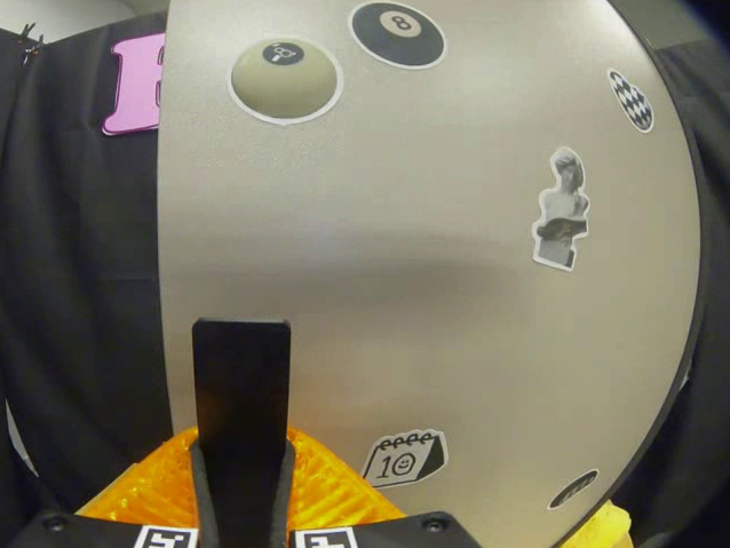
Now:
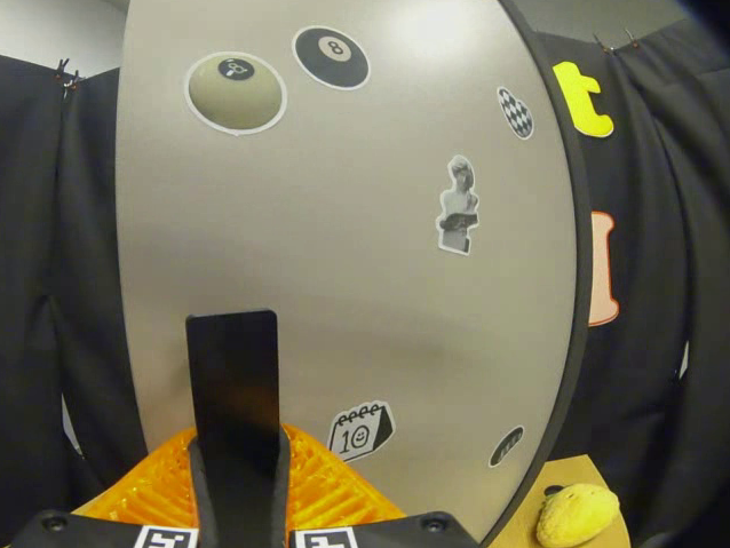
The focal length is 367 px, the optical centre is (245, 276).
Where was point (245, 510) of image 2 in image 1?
moved
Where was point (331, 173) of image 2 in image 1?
[393, 187]
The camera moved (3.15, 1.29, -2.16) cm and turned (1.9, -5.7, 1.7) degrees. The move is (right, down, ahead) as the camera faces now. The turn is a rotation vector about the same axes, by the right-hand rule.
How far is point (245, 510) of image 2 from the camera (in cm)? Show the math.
Same point in image 1: it moved, so can't triangulate
Depth ≈ 10.5 cm
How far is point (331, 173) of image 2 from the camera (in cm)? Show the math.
Same point in image 1: (393, 187)
Lens distortion: too large to triangulate
Depth ≈ 14.3 cm
